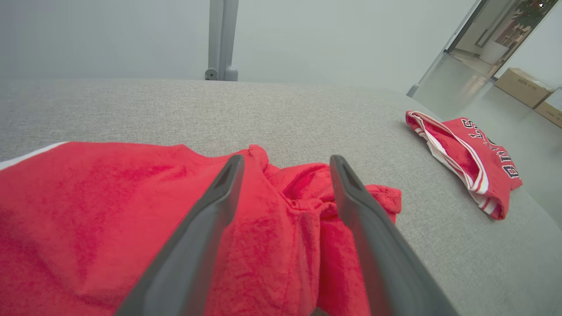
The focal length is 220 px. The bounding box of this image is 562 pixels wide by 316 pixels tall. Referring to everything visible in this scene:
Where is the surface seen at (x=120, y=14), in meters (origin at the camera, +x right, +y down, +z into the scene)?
(-0.366, -0.310, 0.469)

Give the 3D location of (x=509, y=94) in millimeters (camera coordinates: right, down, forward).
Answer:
(2937, -712, 2611)

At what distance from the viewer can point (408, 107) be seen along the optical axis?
49.1 centimetres

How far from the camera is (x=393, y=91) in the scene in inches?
22.06

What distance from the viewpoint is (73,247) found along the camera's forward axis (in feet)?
0.333

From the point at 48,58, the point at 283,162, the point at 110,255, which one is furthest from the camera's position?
the point at 48,58

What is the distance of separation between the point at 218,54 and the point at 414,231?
25.23 inches

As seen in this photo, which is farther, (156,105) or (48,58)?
(48,58)

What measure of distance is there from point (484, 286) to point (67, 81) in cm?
55.8

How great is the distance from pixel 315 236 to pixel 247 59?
661 millimetres

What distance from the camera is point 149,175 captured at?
0.146 metres

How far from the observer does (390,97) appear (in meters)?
0.517

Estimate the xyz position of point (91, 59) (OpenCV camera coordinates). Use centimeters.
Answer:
(-46.8, -22.3, 50.5)

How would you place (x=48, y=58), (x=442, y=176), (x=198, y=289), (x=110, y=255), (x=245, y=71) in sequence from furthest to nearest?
(x=245, y=71), (x=48, y=58), (x=442, y=176), (x=110, y=255), (x=198, y=289)

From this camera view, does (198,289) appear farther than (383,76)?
No

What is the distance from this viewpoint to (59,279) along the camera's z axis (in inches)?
3.69

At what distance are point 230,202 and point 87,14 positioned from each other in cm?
63.1

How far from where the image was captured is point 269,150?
253mm

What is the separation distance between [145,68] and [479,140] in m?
0.788

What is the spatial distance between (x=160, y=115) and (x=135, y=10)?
40.7cm

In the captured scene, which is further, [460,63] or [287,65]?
[460,63]

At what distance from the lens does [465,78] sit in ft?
8.856

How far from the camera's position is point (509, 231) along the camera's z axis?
282 mm
